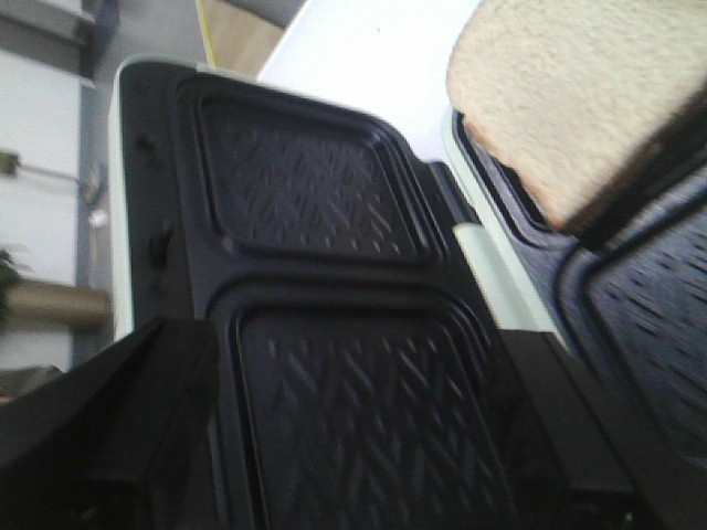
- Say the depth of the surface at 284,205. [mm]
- I'd estimate 250 mm.
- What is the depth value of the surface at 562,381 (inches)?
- About 3.6 in from the camera.
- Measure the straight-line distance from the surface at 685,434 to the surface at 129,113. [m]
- They're about 0.261 m apart.
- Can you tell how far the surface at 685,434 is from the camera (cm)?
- Approximately 21.3 cm.
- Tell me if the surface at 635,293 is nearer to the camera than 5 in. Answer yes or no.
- no
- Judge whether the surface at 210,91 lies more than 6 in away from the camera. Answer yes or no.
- yes
